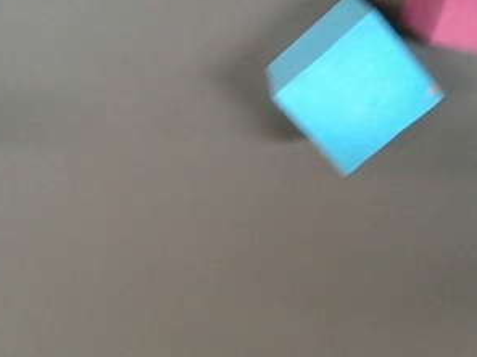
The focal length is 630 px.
1. How wide is the light blue matte cube from the gripper's point of view?
A: 0.064 m
B: 0.029 m
C: 0.043 m
D: 0.019 m
A
2. What's the range from the camera to the light blue matte cube?
A: 0.073 m
B: 0.189 m
C: 0.117 m
D: 0.304 m
D
